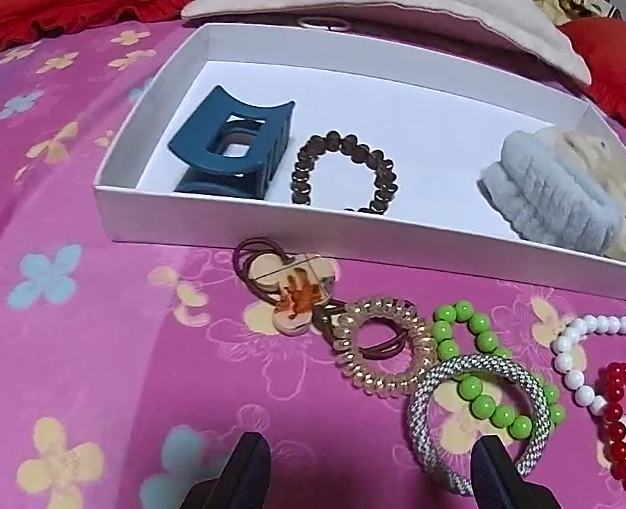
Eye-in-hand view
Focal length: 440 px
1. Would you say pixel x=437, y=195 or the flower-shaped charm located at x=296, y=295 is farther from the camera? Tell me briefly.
Pixel x=437, y=195, I'd say.
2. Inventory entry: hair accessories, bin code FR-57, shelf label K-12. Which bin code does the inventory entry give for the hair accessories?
The bin code given for the hair accessories is FR-57.
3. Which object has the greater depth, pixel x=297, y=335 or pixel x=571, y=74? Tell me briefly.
Probably pixel x=571, y=74.
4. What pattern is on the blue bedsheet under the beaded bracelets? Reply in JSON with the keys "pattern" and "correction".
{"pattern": "flowers", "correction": "The sheet is mainly pink-purple, not blue."}
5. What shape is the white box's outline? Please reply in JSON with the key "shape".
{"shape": "rectangular"}
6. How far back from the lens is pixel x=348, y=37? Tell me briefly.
Roughly 315 mm from the viewpoint.
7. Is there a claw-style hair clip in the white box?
Yes, there is a claw-style hair clip in the box.
